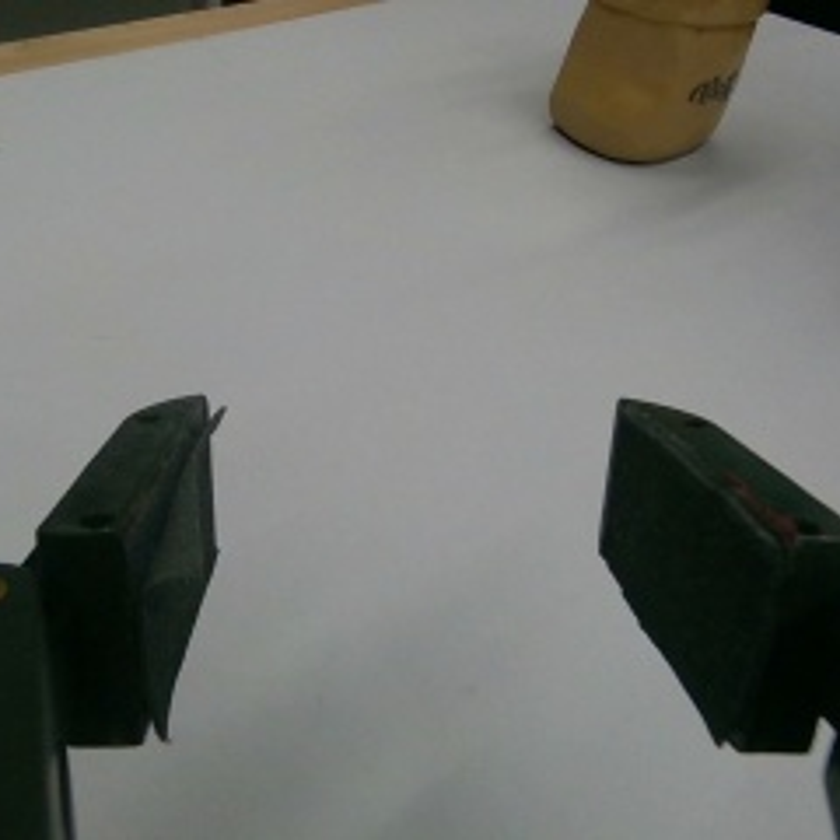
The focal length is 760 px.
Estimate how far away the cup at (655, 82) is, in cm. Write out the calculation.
Actual size ~ 7.9 cm
Opposite edges: (554, 82), (736, 82)
Size in pixels = 736 - 554 = 182 px
Distance = focal length * actual size / size in pixels = 760 * 7.9 / 182 = 33.0 cm
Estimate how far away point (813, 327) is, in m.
0.271
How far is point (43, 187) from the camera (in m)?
0.300
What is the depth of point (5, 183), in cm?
30.0
